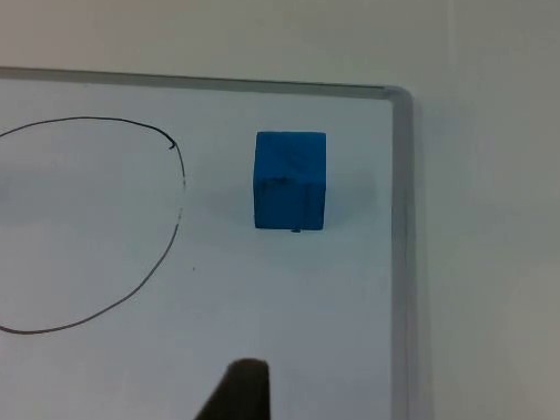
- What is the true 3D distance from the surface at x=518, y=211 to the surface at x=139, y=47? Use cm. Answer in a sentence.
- The straight-line distance between the surface at x=518, y=211 and the surface at x=139, y=47 is 37.6 centimeters.
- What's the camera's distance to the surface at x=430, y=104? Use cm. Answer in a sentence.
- The camera sees the surface at x=430, y=104 at a depth of 57.7 centimeters.
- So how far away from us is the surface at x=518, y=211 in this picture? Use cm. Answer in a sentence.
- The surface at x=518, y=211 has a depth from the camera of 49.3 centimeters.
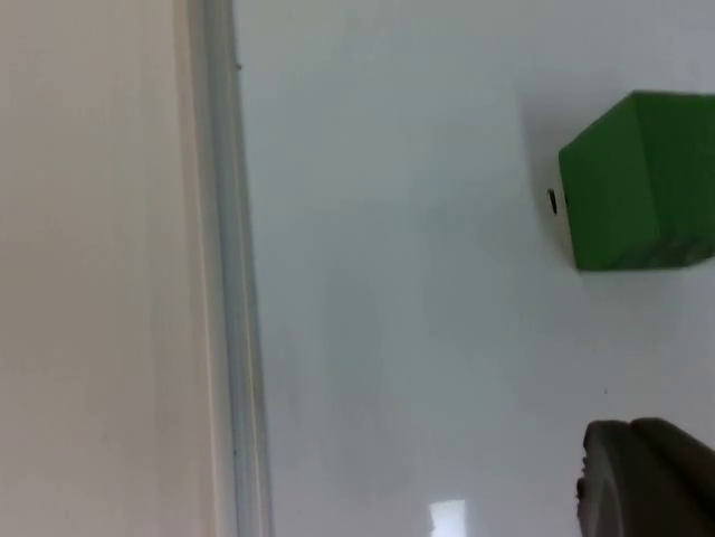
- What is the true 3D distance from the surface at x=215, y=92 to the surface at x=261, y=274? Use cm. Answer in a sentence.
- The straight-line distance between the surface at x=215, y=92 and the surface at x=261, y=274 is 7.3 centimeters.
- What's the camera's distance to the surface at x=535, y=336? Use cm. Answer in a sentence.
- The camera sees the surface at x=535, y=336 at a depth of 26.3 centimeters.
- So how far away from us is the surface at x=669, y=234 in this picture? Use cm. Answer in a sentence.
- The surface at x=669, y=234 has a depth from the camera of 22.1 centimeters.
